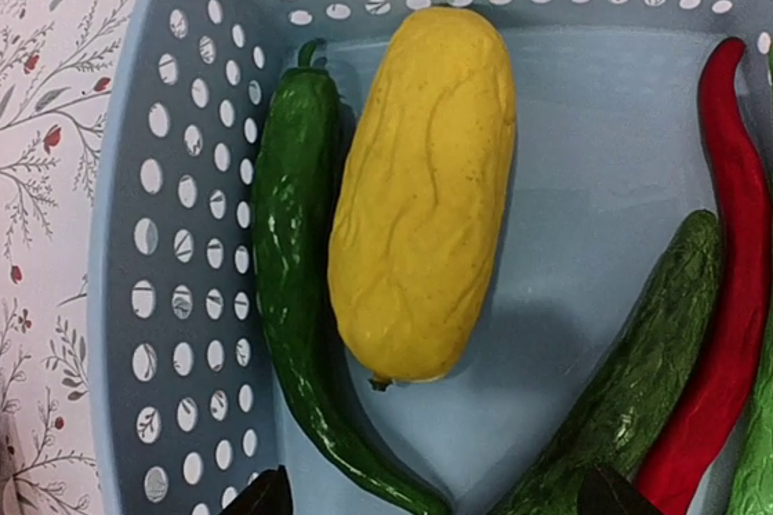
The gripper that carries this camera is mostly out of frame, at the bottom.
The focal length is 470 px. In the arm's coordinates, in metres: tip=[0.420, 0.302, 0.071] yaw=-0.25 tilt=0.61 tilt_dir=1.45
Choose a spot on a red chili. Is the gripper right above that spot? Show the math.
Red chili: pixel (692, 441)
Where the gripper would land: (449, 435)
Offset right in the picture ≈ 0.079 m
Offset up in the picture ≈ -0.005 m
Picture right, in the arm's axes = (cos(yaw), sin(yaw)) = (cos(-0.25), sin(-0.25)) = (0.969, -0.247)
Picture up, in the arm's axes = (-sin(yaw), cos(yaw)) = (0.247, 0.969)
Move = offset right · picture right + offset up · picture up = 0.079 · (0.969, -0.247) + (-0.005) · (0.247, 0.969) = (0.075, -0.024) m
Goal = tip + move = (0.420, 0.302) + (0.075, -0.024) = (0.495, 0.278) m
Length of the move = √(0.075² + (-0.024)²) = 0.079 m
Lined up (within 0.02 m)? 0.079 ≥ 0.02, so no
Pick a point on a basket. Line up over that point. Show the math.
Basket: pixel (612, 25)
Where the gripper would land: (449, 435)
Offset right in the picture ≈ 0.070 m
Offset up in the picture ≈ 0.148 m
Picture right, in the arm's axes = (cos(yaw), sin(yaw)) = (cos(-0.25), sin(-0.25)) = (0.969, -0.247)
Picture up, in the arm's axes = (-sin(yaw), cos(yaw)) = (0.247, 0.969)
Move = offset right · picture right + offset up · picture up = 0.070 · (0.969, -0.247) + 0.148 · (0.247, 0.969) = (0.104, 0.126) m
Goal = tip + move = (0.420, 0.302) + (0.104, 0.126) = (0.524, 0.428) m
Length of the move = √(0.104² + 0.126²) = 0.163 m
Lined up already (within 0.02 m)? 0.163 ≥ 0.02, so no
